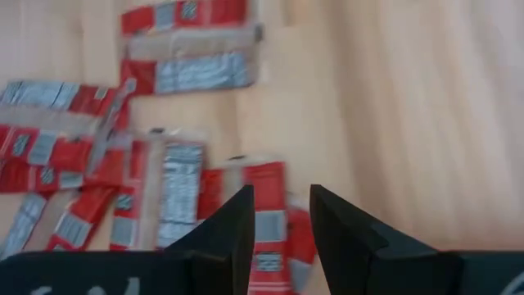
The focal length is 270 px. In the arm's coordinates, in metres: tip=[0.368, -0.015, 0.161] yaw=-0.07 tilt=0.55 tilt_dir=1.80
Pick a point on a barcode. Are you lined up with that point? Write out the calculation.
Barcode: pixel (270, 220)
Going straight down, the gripper lands at: (298, 194)
Offset right in the picture ≈ -0.025 m
Offset up in the picture ≈ -0.024 m
Picture right, in the arm's axes = (cos(yaw), sin(yaw)) = (cos(-0.07), sin(-0.07)) = (0.998, -0.070)
Picture up, in the arm's axes = (-sin(yaw), cos(yaw)) = (0.070, 0.998)
Move = offset right * picture right + offset up * picture up = -0.025 * (0.998, -0.070) + (-0.024) * (0.070, 0.998) = (-0.027, -0.022) m
Goal = tip + move = (0.368, -0.015) + (-0.027, -0.022) = (0.341, -0.037) m
Distance to move = sqrt((-0.027)^2 + (-0.022)^2) = 0.035 m
Lined up (within 0.02 m)? 0.035 >= 0.02, so no
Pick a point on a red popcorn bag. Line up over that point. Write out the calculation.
Red popcorn bag: pixel (80, 218)
Going straight down, the gripper lands at: (298, 194)
Offset right in the picture ≈ -0.239 m
Offset up in the picture ≈ -0.028 m
Picture right, in the arm's axes = (cos(yaw), sin(yaw)) = (cos(-0.07), sin(-0.07)) = (0.998, -0.070)
Picture up, in the arm's axes = (-sin(yaw), cos(yaw)) = (0.070, 0.998)
Move = offset right * picture right + offset up * picture up = -0.239 * (0.998, -0.070) + (-0.028) * (0.070, 0.998) = (-0.240, -0.011) m
Goal = tip + move = (0.368, -0.015) + (-0.240, -0.011) = (0.128, -0.026) m
Distance to move = sqrt((-0.240)^2 + (-0.011)^2) = 0.240 m
Lined up already (within 0.02 m)? 0.240 >= 0.02, so no
